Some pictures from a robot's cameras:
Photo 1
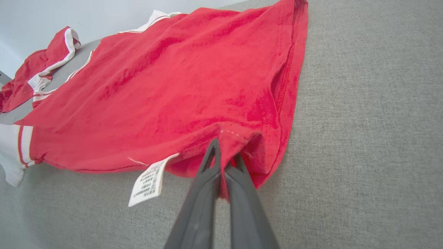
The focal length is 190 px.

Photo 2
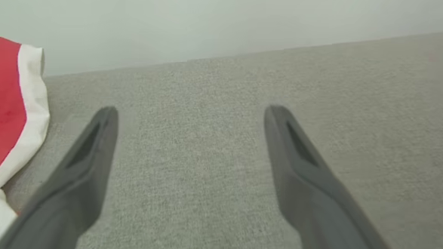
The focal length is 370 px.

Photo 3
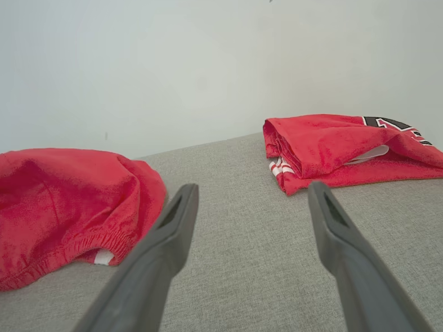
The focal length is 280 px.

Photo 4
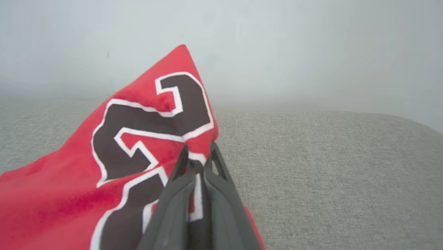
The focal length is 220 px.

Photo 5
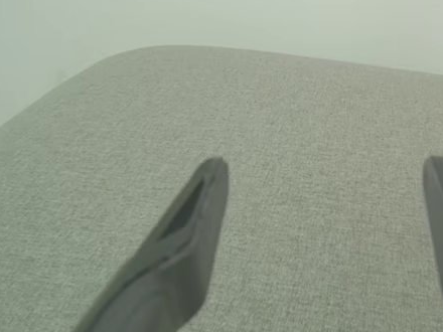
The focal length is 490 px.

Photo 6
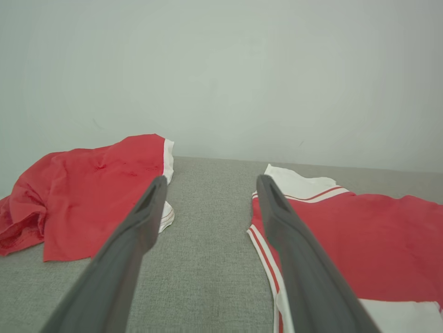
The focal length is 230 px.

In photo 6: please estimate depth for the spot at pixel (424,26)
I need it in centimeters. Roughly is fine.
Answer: 55
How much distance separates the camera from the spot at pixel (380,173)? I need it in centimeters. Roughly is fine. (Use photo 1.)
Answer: 12
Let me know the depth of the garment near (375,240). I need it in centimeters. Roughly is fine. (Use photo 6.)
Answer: 29
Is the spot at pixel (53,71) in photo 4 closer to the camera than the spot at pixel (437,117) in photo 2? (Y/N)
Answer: N
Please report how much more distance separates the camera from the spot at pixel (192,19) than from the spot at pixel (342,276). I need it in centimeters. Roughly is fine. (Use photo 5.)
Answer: 42
